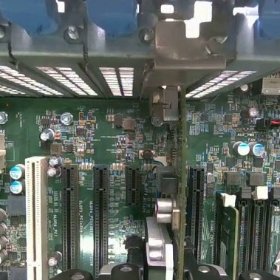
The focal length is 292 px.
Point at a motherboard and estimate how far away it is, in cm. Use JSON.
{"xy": [98, 149], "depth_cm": 18.9}
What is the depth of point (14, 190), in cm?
18.2
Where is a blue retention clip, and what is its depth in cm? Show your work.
Position in the image: (110, 0)
Opposite edges: (86, 5), (136, 2)
Apparent span = √((136 - 86)² + (5 - 2)²) = 50 px
True span ≈ 1.2 cm
Depth = focal length · true span / apparent span = 292 · 1.2 / 50 = 7.0 cm
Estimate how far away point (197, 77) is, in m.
0.102
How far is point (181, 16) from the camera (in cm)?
7.9
